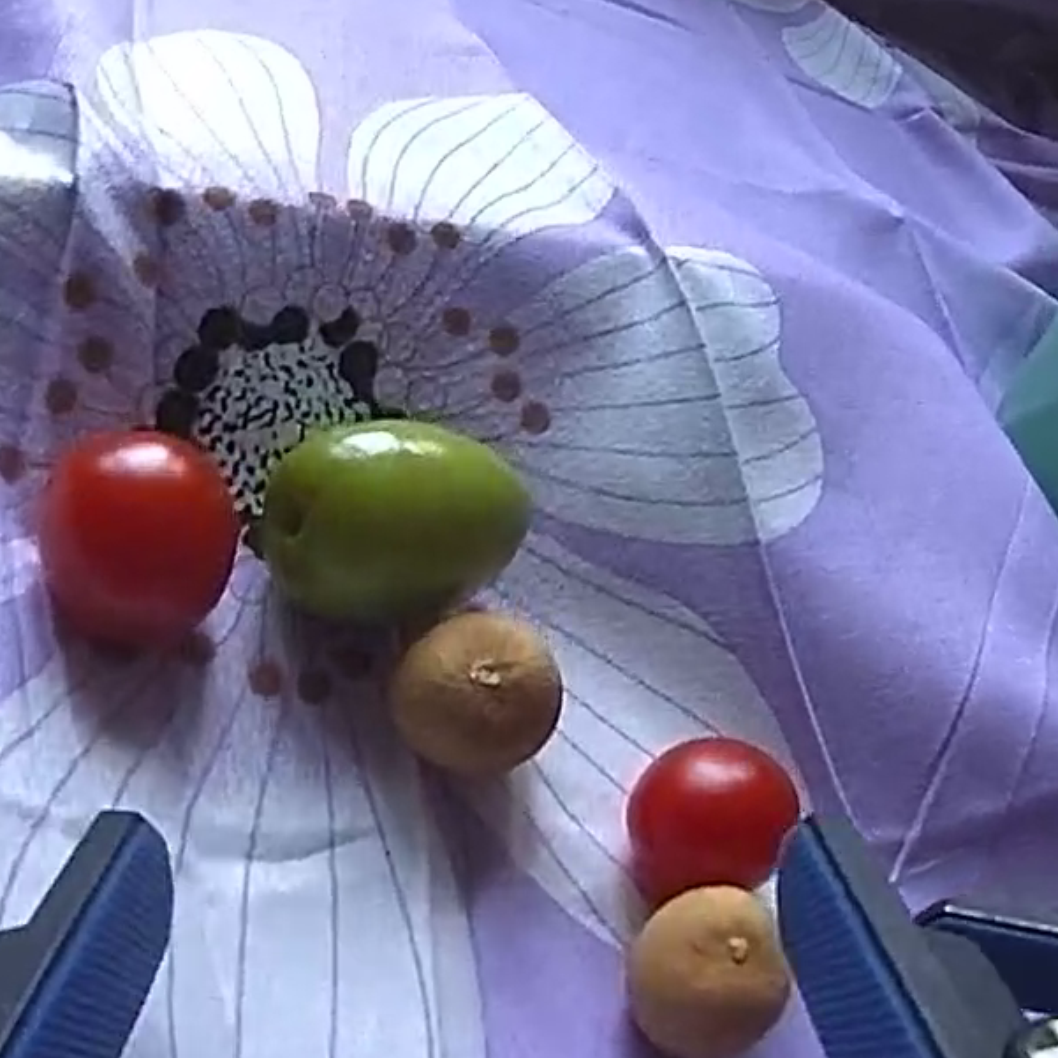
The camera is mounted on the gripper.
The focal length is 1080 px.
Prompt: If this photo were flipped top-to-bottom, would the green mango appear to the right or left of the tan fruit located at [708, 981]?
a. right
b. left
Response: b.

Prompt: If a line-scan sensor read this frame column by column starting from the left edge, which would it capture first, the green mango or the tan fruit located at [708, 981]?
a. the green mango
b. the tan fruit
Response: a.

